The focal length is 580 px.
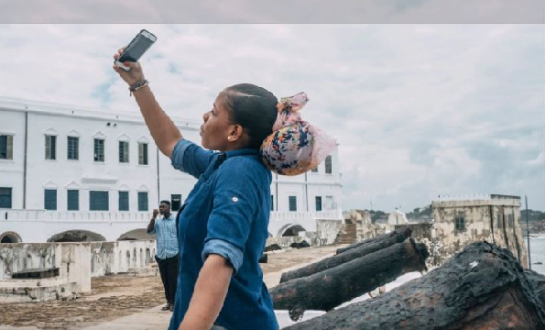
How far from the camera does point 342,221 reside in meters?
36.9

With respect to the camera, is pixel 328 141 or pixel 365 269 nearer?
pixel 328 141

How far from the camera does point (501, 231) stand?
108 ft

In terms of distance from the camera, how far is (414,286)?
1852 millimetres

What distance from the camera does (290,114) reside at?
1.66 meters

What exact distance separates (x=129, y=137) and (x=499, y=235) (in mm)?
21690

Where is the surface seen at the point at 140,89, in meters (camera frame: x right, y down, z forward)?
(-0.47, -0.27, 2.05)

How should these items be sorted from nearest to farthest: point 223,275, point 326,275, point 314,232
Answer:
1. point 223,275
2. point 326,275
3. point 314,232

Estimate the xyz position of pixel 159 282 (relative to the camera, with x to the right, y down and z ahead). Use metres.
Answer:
(-2.55, 2.66, 13.03)

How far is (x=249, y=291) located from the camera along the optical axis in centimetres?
156

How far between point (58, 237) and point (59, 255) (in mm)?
17297

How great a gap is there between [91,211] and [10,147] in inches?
200

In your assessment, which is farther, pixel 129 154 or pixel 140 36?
pixel 129 154

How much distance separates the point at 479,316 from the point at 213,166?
88 cm

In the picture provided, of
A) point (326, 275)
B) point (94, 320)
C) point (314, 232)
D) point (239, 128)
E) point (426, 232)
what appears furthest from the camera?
point (314, 232)

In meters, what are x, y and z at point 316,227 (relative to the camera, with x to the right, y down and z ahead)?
(2.81, 4.00, 36.74)

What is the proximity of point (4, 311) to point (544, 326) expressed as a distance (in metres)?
8.23

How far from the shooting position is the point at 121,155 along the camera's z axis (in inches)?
1274

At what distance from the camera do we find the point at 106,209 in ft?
102

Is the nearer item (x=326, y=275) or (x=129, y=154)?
(x=326, y=275)

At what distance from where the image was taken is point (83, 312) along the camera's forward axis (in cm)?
805

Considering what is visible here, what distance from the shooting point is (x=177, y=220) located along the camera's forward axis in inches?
66.9

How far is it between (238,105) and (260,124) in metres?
0.08
